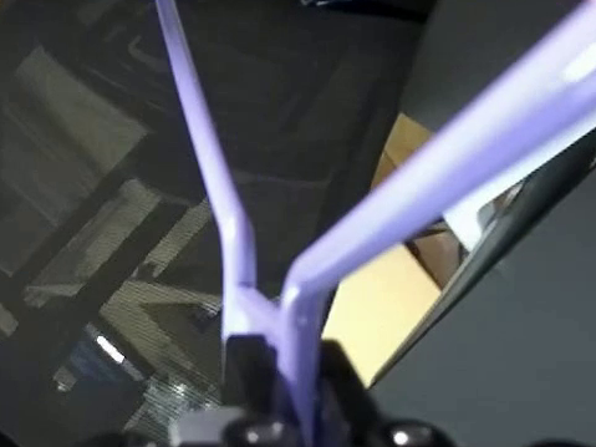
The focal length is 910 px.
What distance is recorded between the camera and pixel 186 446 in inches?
5.16

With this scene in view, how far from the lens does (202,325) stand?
0.78 metres

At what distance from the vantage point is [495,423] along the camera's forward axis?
2.263 ft

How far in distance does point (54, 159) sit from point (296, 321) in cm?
73.9

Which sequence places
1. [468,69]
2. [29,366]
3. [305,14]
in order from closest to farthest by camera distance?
1. [468,69]
2. [29,366]
3. [305,14]

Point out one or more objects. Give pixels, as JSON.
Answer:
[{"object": "hanger", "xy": [566, 75]}]

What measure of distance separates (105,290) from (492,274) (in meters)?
0.33

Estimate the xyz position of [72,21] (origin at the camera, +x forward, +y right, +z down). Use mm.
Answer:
(896, -222, -200)

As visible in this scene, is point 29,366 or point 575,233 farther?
point 29,366

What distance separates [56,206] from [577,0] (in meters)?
0.48

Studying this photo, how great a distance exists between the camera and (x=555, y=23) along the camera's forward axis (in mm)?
574

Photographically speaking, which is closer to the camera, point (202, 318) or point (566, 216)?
point (566, 216)

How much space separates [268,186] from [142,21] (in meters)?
0.23

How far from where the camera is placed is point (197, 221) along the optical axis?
2.687ft

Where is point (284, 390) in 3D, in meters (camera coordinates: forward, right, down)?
(0.148, -0.002, 0.027)

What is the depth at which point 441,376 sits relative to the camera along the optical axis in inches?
27.26

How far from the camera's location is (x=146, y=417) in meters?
0.75

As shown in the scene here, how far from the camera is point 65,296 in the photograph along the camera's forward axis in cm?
80.2
